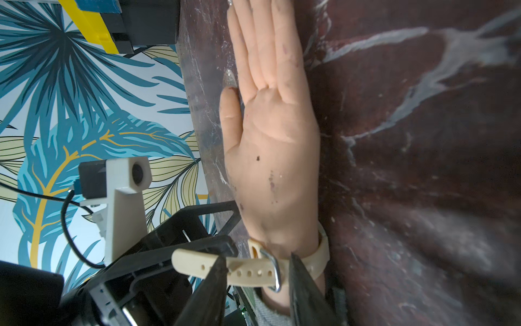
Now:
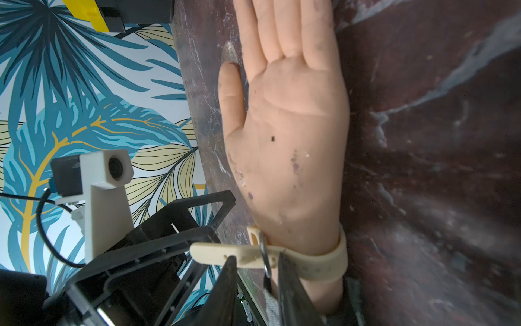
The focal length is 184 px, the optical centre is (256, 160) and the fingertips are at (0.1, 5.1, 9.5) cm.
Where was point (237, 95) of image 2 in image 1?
[235, 116]
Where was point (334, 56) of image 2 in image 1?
[303, 91]
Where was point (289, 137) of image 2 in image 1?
[268, 159]
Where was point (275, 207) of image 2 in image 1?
[258, 219]
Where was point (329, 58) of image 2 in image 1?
[297, 93]
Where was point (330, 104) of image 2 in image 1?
[298, 133]
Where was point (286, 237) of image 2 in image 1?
[272, 246]
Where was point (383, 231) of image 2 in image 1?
[358, 241]
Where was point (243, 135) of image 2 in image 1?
[238, 152]
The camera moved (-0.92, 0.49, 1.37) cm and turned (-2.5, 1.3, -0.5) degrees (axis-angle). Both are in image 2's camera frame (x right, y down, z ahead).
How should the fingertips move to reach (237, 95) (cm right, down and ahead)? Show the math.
In image 1: (235, 116)
Lens distortion: small
Without the rotation = (235, 116) rotated by (2.5, -1.3, 0.5) degrees = (231, 107)
Parallax in y = 107 - 95 = 12 px
Pixels from centre = 107 - 160 = -53 px
Depth = (focal length * move down - pixels from centre * move ahead) / parallax = (184 * 0.49 - (-53) * 1.37) / 12 = (90.16 - (-72.61)) / 12 = 162.77 / 12 = 13.6 cm
Right of the camera ≈ -1.4 cm
Down from the camera ≈ -4.5 cm
From the fingertips = (right, down, depth) - fingertips = (-1.4, -4.5, 13.6) - (0.1, 5.1, 9.5) = (-1.5, -9.6, 4.1) cm
If I closed now, would that point be between the fingertips? no
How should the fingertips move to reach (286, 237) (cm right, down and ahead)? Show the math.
In image 1: (272, 246)
Lens distortion: small
Without the rotation = (272, 246) rotated by (2.5, -1.3, 0.5) degrees = (267, 236)
Parallax in x = 267 - 286 = -19 px
Pixels from centre = 267 - 256 = 11 px
Depth = (focal length * move right - pixels from centre * move ahead) / parallax = (184 * (-0.92) - 11 * 1.37) / (-19) = (-169.28 - 15.07) / (-19) = -184.35 / (-19) = 9.7 cm
Right of the camera ≈ 1.6 cm
Down from the camera ≈ 3.8 cm
From the fingertips = (right, down, depth) - fingertips = (1.6, 3.8, 9.7) - (0.1, 5.1, 9.5) = (1.5, -1.3, 0.2) cm
If I closed now, would that point be between the fingertips? maybe
